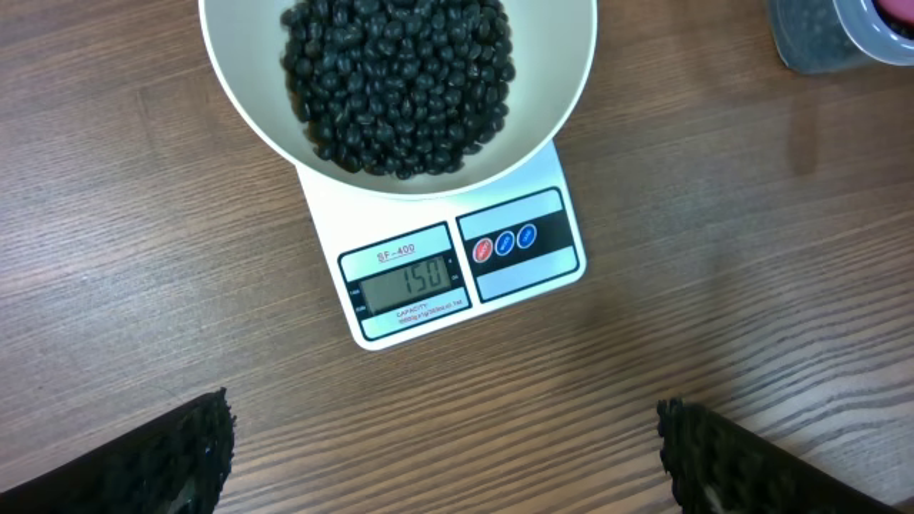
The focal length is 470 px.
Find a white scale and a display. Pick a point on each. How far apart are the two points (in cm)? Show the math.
White scale: at (439, 259), depth ≈ 28.0 cm
Display: at (407, 284), depth ≈ 27.8 cm
Gap across the image ≈ 2.4 cm
Depth gap = 28.0 - 27.8 = 0.2 cm
Distance = sqrt(gap across the image^2 + depth gap^2) = sqrt(2.4^2 + 0.2^2) = 2.4 cm
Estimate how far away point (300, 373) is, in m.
0.29
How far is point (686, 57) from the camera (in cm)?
32.4
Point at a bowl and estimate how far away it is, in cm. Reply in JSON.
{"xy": [553, 26], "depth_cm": 23.4}
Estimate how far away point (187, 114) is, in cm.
28.0
